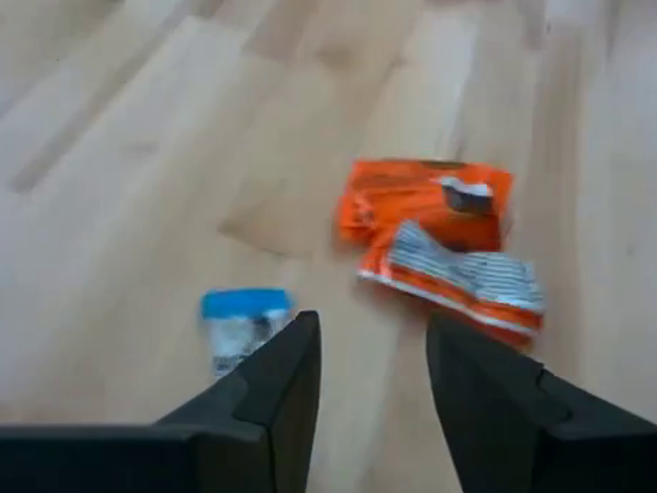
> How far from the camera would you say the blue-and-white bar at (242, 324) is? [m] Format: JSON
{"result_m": 0.17}
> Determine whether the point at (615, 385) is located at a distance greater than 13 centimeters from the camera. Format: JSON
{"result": true}
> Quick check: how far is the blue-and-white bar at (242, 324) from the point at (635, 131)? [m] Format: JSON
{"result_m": 0.25}
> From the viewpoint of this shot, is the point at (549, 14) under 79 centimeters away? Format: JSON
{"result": true}
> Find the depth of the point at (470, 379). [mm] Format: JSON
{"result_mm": 78}
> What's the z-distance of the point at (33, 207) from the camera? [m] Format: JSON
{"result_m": 0.20}
